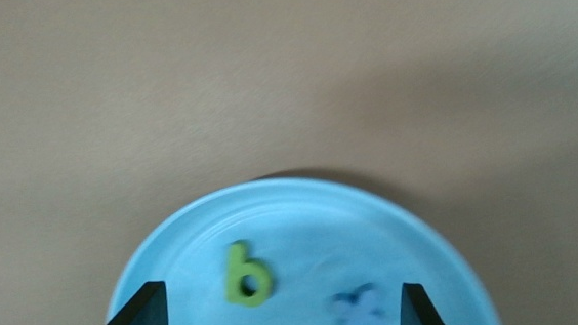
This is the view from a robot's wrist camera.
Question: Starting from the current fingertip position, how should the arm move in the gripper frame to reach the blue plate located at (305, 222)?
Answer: Right by 0.3 inches / up by 0.9 inches / forward by 1.7 inches

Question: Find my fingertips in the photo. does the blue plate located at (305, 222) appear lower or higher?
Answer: Higher

